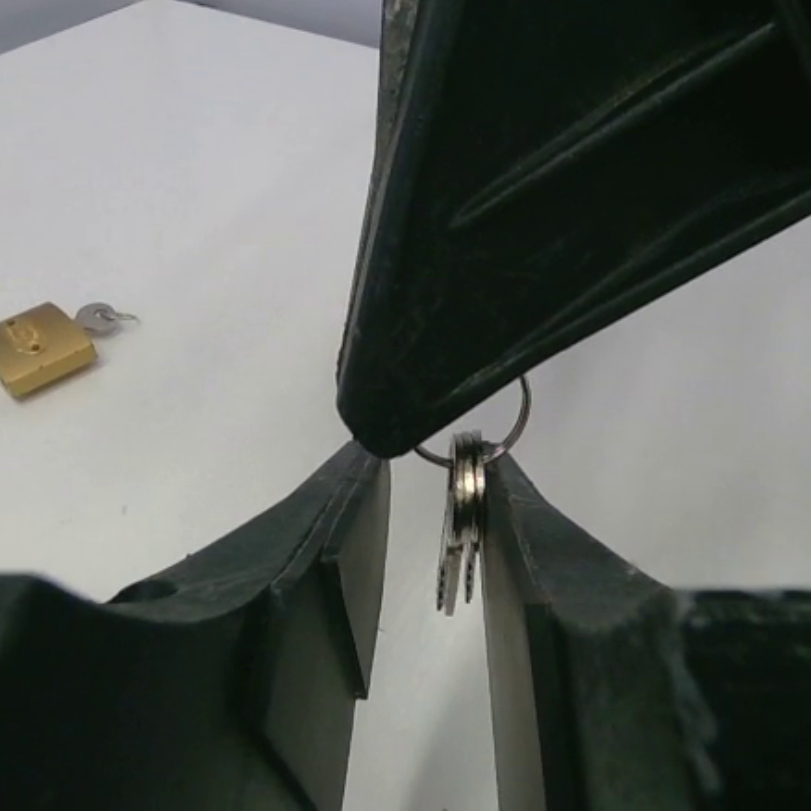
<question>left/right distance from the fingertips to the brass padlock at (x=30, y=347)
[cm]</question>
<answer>Left 18.7 cm.</answer>
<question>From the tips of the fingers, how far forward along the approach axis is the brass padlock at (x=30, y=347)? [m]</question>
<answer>About 0.129 m.</answer>
